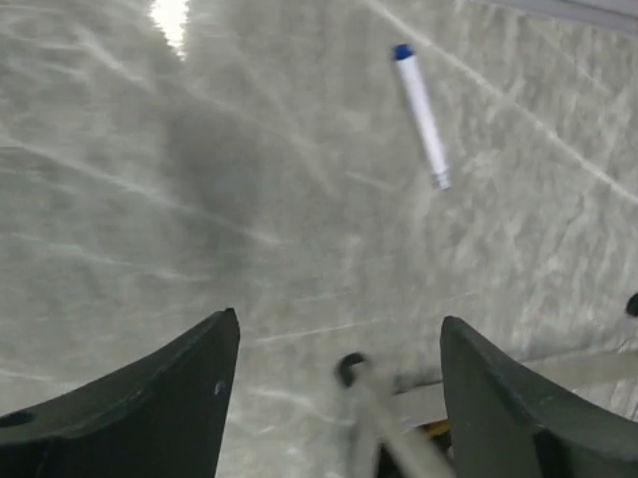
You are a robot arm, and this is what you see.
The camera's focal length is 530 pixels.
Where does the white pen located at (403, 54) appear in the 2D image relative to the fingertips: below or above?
Above.
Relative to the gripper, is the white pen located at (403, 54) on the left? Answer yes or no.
No.
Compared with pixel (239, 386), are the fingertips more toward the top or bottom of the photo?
Top.
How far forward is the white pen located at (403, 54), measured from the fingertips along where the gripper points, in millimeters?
About 164 mm.
